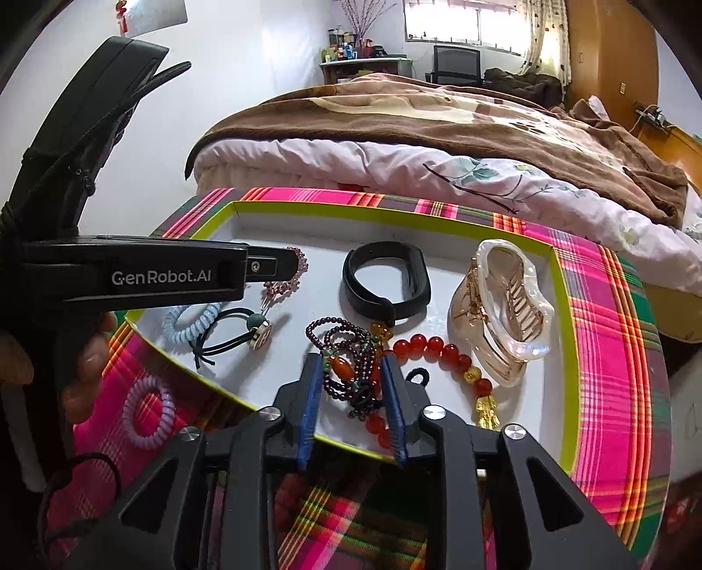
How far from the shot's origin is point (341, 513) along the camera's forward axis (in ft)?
0.319

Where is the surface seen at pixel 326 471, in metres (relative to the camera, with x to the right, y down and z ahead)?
(-0.011, 0.087, 0.113)

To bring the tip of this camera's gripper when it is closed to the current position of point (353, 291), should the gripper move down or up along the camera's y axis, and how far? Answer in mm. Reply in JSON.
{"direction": "up", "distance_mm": 38}

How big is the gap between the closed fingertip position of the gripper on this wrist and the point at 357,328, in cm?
3.2

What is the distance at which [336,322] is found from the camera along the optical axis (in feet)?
0.537

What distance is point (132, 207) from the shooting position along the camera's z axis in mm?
945

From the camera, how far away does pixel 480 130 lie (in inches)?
22.33

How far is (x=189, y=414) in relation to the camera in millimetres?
135

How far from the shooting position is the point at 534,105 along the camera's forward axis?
3.547 ft

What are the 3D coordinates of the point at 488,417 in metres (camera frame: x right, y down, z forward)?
(0.069, 0.060, 0.110)

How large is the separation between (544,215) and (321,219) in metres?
0.420

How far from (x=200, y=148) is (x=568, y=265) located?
88.7 centimetres

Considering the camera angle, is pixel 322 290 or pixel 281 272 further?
pixel 322 290

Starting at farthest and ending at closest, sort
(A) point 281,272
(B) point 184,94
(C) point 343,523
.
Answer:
(B) point 184,94
(A) point 281,272
(C) point 343,523

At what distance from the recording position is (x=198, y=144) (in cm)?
63.4

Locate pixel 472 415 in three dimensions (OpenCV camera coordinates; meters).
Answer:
(0.064, 0.062, 0.119)

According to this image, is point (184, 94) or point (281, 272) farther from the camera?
point (184, 94)

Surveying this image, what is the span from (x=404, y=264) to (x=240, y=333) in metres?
0.126

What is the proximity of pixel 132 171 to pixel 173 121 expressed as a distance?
0.345 m

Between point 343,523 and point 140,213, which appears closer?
point 343,523

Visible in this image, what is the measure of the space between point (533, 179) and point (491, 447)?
503 mm

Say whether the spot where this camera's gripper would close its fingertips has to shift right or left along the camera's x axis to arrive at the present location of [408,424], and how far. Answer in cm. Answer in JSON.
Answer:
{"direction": "right", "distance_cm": 1.7}

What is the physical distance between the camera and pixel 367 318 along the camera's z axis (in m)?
0.167

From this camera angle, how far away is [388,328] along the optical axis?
159mm

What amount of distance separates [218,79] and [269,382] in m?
1.759

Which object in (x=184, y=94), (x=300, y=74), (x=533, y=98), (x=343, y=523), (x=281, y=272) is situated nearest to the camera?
(x=343, y=523)

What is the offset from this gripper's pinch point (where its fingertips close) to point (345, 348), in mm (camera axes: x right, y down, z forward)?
(-3, -7, 18)
